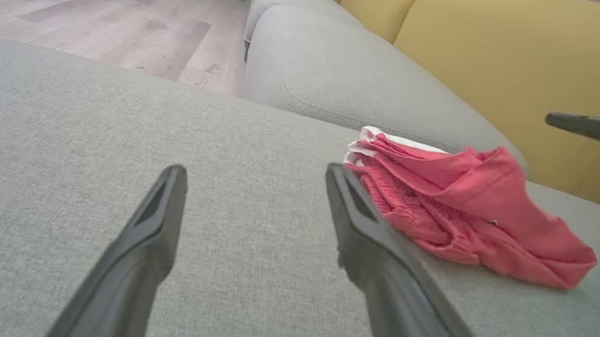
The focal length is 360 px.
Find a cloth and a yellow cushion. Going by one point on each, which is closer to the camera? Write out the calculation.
Cloth: at (450, 198), depth ≈ 25.4 cm
Yellow cushion: at (534, 52), depth ≈ 85.1 cm
Compare the depths: 25.4 < 85.1
Closer to the camera: cloth
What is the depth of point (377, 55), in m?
1.014
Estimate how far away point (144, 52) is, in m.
1.559
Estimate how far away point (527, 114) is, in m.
0.819
